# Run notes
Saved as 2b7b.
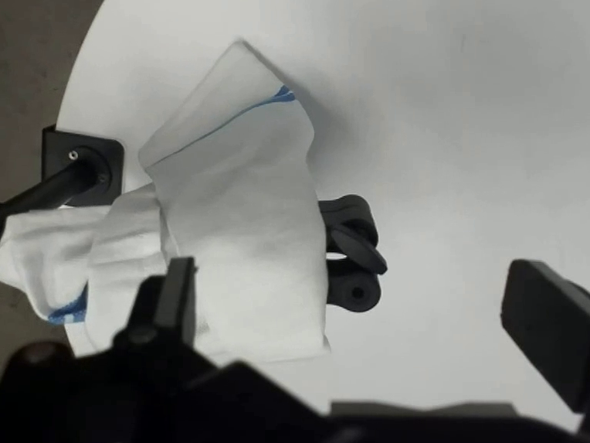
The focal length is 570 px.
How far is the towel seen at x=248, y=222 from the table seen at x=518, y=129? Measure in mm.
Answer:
~324 millimetres
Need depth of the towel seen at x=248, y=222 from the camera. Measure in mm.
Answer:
~324 millimetres
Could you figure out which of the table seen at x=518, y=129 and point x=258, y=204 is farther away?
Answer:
the table seen at x=518, y=129
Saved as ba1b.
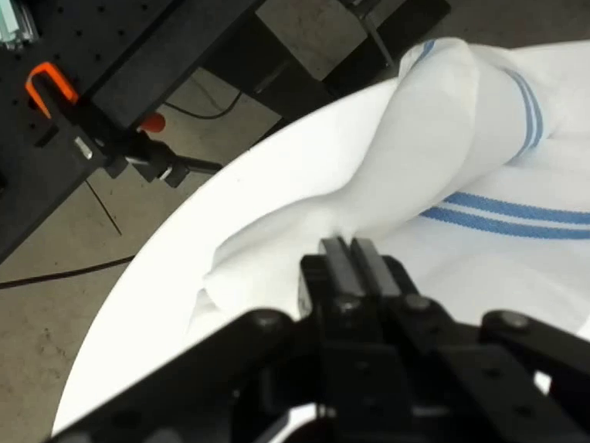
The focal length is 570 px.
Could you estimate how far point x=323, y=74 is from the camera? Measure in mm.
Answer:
~1248 millimetres
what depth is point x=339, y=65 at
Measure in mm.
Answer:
~1217 millimetres
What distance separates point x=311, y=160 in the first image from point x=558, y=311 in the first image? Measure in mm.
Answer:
~430 millimetres
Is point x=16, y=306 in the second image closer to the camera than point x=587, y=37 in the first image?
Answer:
no
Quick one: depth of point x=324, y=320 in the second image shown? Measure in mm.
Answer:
~125 millimetres
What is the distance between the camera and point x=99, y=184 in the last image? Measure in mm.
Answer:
~1354 millimetres
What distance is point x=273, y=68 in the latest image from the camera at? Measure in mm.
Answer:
~801 millimetres
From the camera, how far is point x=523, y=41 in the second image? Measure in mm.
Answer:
~1083 millimetres
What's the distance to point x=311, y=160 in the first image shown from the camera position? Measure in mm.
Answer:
~562 millimetres
